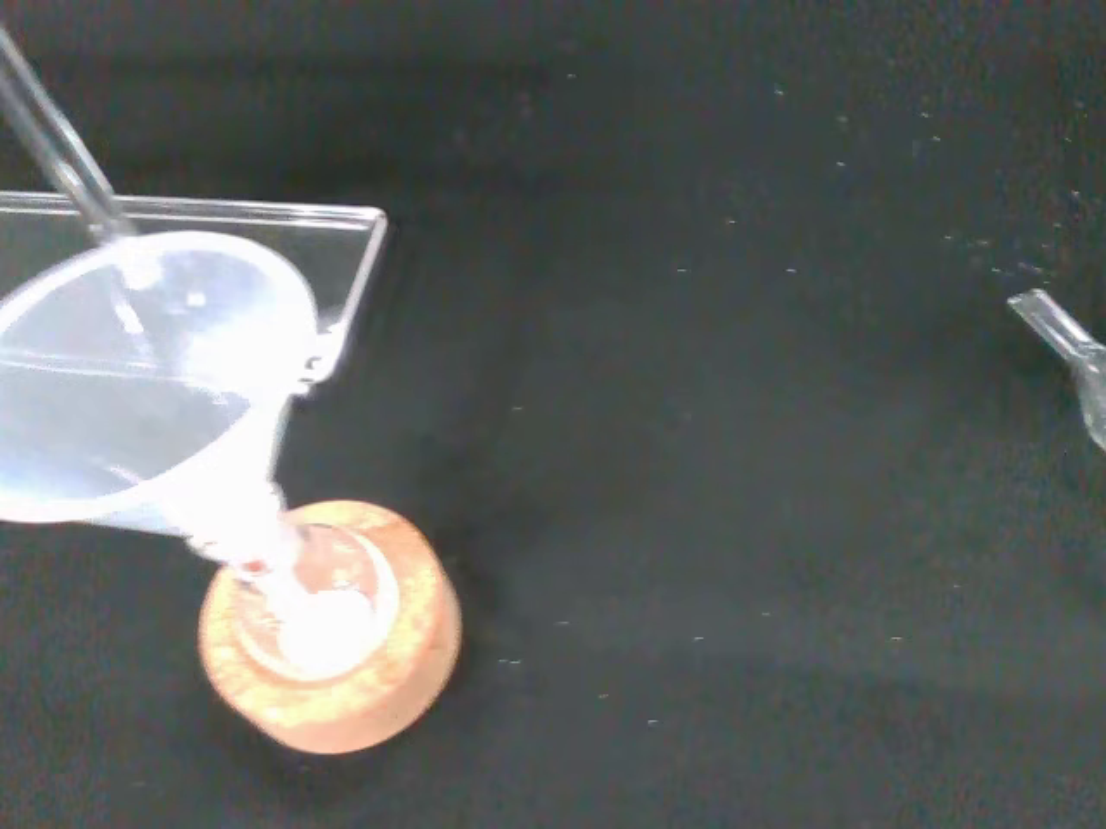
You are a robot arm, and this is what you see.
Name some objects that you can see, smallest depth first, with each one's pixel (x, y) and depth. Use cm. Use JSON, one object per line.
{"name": "round wooden stand", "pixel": [382, 696], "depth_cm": 32.6}
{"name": "clear plastic tray", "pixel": [337, 249], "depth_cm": 47.6}

